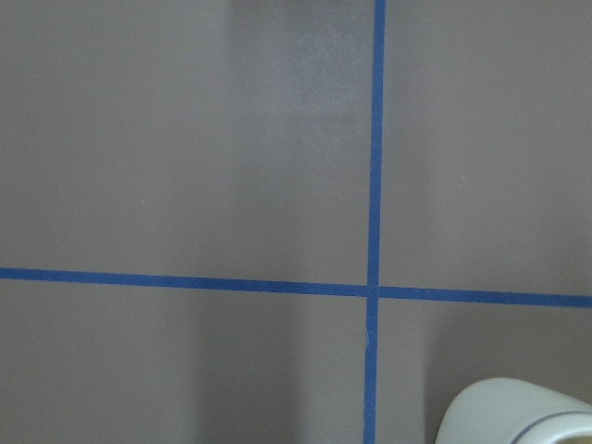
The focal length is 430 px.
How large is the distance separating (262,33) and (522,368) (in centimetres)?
38.2

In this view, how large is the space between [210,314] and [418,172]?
0.226 metres

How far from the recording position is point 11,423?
0.376 meters

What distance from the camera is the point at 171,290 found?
1.262 feet

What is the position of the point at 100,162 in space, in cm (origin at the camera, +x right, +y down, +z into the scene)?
(-18.6, -5.5, 40.4)

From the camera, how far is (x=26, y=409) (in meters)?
0.377

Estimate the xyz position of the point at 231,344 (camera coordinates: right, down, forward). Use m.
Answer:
(-0.057, 0.109, 0.375)

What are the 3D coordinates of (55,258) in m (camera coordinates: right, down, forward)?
(-0.223, 0.035, 0.394)

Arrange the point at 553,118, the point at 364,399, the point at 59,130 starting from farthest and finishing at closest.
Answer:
the point at 59,130 > the point at 553,118 > the point at 364,399

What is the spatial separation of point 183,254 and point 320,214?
0.130 m

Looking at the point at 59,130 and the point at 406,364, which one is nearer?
the point at 406,364

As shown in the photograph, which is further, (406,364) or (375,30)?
(375,30)

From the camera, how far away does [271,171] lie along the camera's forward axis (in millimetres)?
394

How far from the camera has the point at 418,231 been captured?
379 mm

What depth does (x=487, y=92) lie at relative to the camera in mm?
393

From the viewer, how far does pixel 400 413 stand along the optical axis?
1.180 ft

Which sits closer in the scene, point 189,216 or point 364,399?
point 364,399

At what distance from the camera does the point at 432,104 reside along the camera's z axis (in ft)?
1.292

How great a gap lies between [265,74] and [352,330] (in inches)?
9.84

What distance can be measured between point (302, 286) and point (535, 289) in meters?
0.201

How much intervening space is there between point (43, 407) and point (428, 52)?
1.559 ft

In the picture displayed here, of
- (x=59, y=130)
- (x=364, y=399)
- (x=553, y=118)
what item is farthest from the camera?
(x=59, y=130)

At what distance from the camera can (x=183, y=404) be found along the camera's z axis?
37.1 cm
